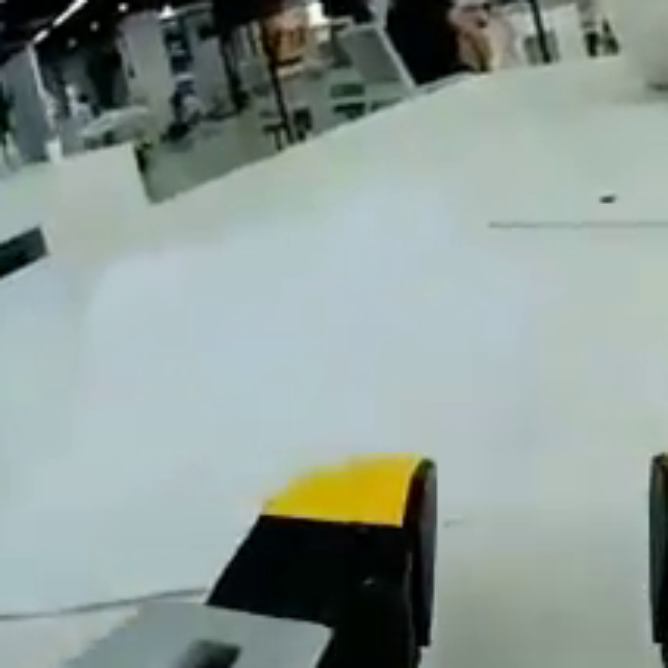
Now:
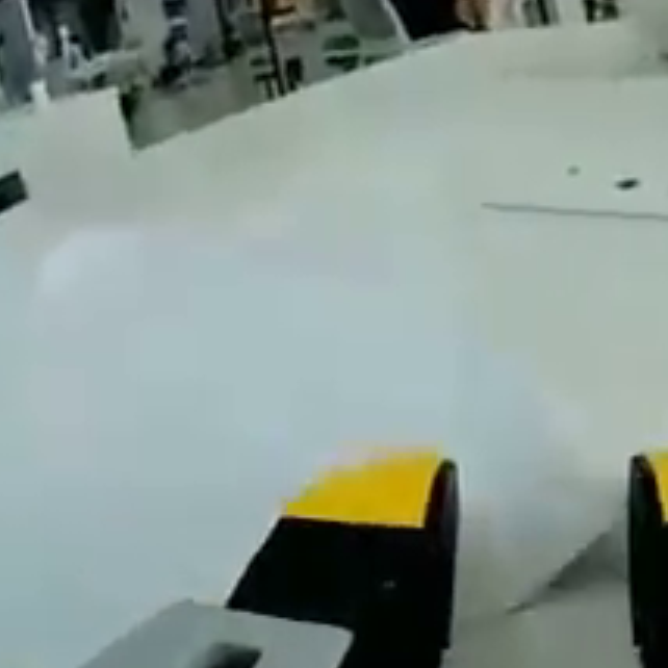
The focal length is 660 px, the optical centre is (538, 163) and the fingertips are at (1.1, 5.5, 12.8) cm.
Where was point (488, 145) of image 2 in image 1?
[497, 176]
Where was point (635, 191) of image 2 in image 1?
[630, 211]
